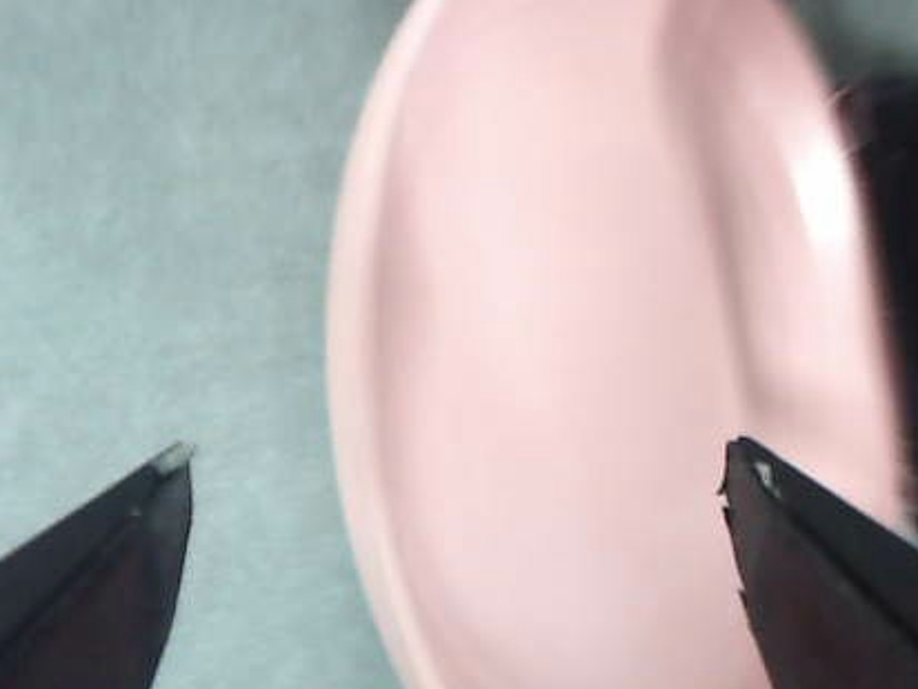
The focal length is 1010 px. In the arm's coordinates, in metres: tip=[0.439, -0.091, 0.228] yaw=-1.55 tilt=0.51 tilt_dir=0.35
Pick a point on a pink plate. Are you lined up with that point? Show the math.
Pink plate: pixel (601, 318)
Going straight down, the gripper lands at: (555, 415)
Gap right in the picture: about 0.010 m
Gap up in the picture: about 0.023 m
Picture right, in the arm's axes = (cos(yaw), sin(yaw)) = (cos(-1.55), sin(-1.55)) = (0.021, -1.000)
Picture up, in the arm's axes = (-sin(yaw), cos(yaw)) = (1.000, 0.021)
Move = gap right * picture right + gap up * picture up = 0.010 * (0.021, -1.000) + 0.023 * (1.000, 0.021) = (0.023, -0.010) m
New position = tip + move = (0.439, -0.091) + (0.023, -0.010) = (0.462, -0.101) m
Distance to move = sqrt(0.023^2 + (-0.010)^2) = 0.025 m
Lined up (within 0.02 m)? 0.025 >= 0.02, so no
